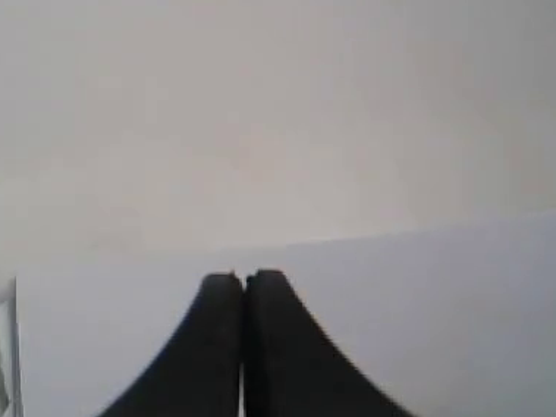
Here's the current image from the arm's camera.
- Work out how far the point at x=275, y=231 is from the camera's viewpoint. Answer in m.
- 0.369 meters
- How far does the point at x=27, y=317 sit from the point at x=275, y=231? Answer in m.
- 0.128 meters
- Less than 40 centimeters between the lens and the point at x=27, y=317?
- yes
